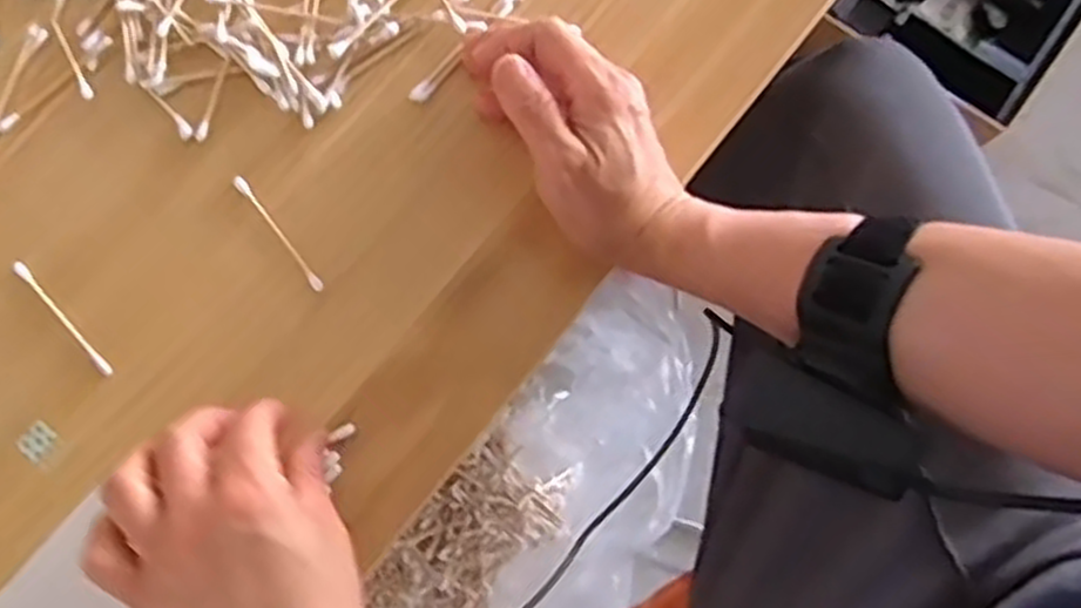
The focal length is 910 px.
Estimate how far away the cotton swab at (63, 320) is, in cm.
43.7
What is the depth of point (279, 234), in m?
0.448
